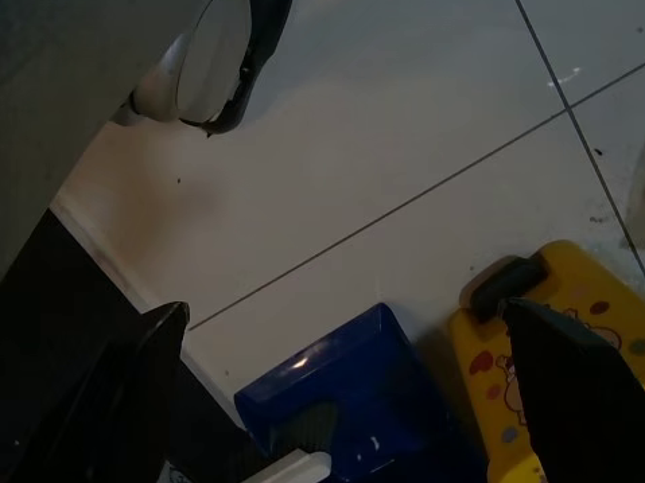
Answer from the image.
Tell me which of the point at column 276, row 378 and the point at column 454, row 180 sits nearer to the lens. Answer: The point at column 454, row 180
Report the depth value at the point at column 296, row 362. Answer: ~761 mm
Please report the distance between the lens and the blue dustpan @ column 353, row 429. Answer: ~792 mm
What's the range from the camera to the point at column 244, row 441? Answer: ~810 mm
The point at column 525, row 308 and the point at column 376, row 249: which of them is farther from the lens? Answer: The point at column 376, row 249
